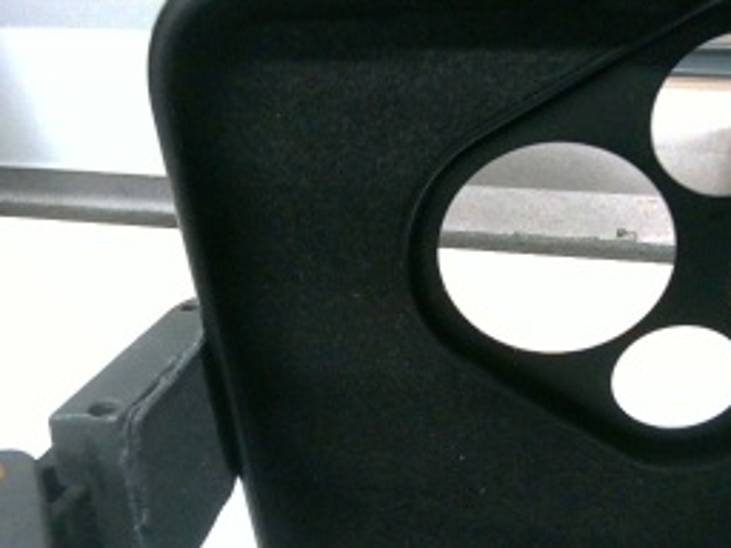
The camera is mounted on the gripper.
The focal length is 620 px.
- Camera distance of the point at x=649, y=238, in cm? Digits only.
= 132.7
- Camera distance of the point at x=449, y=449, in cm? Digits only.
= 8.0
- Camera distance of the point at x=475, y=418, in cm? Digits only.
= 7.7
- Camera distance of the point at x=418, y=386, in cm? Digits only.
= 7.7
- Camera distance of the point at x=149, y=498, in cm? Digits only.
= 7.1
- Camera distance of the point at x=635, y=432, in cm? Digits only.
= 7.6
